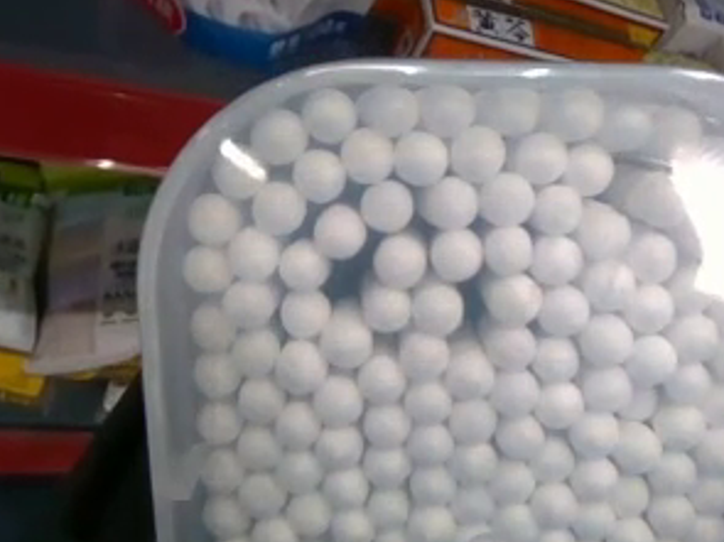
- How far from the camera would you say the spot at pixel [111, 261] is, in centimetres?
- 71.6 centimetres
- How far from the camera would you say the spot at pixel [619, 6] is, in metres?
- 0.468 metres
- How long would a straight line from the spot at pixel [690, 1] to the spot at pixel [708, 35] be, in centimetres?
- 2.4 centimetres
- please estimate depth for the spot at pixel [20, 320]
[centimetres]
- 68.9 centimetres
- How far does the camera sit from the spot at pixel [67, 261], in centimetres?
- 73.5 centimetres
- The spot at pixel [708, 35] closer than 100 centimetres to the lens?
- yep
